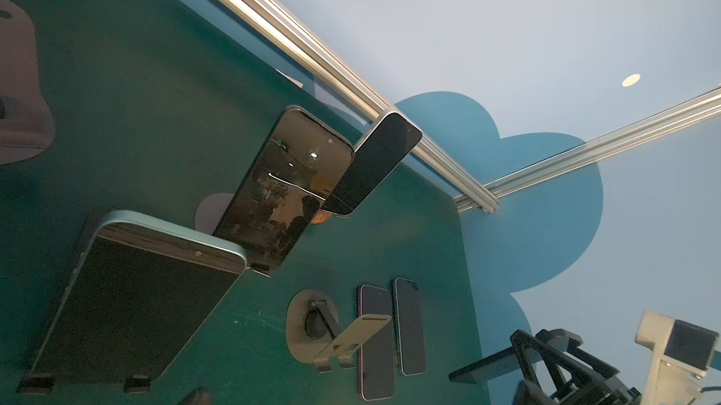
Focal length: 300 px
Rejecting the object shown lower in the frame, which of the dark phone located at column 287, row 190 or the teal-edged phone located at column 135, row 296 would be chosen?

The dark phone.

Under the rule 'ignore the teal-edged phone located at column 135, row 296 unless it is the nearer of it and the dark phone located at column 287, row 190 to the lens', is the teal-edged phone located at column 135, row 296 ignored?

No.

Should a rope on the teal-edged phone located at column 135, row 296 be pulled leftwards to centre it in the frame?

No.

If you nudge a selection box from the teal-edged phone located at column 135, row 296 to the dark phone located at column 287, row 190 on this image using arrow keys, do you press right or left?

Right.

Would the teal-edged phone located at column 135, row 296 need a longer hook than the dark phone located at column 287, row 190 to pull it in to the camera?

No.

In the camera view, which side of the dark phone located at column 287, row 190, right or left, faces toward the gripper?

Right.

